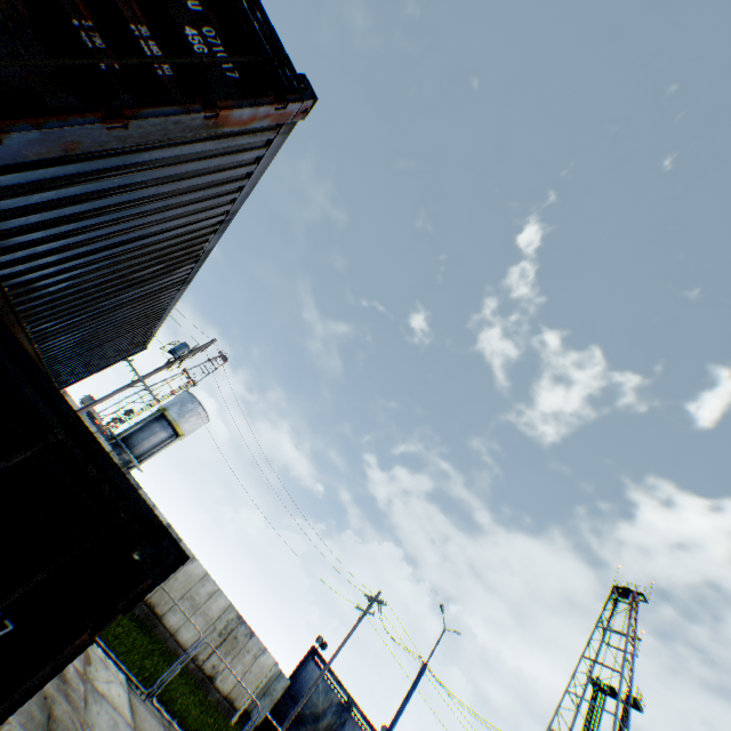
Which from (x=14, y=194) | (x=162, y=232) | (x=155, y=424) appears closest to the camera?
(x=14, y=194)

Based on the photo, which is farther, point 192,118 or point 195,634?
point 195,634

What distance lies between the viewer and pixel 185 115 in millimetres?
2691

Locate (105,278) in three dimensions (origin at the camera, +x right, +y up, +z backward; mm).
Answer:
(-3510, 1180, -4938)

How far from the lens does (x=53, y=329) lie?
18.9 ft

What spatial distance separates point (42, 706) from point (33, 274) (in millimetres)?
8199

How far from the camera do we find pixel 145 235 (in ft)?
14.5

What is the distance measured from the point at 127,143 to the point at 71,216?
3.66 ft

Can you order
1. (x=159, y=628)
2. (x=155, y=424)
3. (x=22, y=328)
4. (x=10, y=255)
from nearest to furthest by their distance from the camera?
1. (x=10, y=255)
2. (x=22, y=328)
3. (x=159, y=628)
4. (x=155, y=424)

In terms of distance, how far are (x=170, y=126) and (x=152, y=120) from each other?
0.57 feet

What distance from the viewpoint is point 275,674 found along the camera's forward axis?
25.1 m

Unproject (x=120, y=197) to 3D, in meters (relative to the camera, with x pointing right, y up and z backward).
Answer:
(-2.23, 1.53, -3.33)

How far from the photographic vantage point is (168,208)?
4070 millimetres

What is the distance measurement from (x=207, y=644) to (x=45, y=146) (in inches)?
1001

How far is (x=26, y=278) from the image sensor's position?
3.79m

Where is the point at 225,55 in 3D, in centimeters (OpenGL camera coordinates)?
(-116, 257, -303)

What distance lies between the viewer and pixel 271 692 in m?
24.8

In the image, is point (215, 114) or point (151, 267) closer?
point (215, 114)

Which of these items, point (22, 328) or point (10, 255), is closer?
point (10, 255)

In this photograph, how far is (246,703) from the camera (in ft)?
68.2

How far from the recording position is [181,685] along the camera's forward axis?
51.4ft

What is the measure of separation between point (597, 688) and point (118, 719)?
167 ft

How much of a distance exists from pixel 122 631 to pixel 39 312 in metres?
15.5
